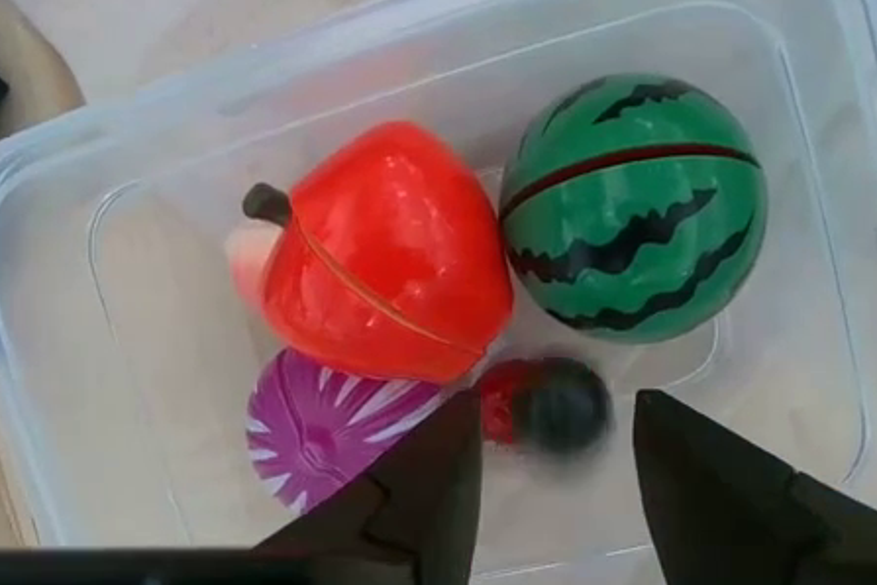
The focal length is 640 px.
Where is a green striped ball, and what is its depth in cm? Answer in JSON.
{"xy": [634, 209], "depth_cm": 12.1}
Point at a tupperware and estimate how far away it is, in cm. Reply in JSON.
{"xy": [866, 244], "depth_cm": 18.2}
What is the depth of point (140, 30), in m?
0.193
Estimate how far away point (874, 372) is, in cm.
18.7
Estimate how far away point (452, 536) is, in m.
0.075
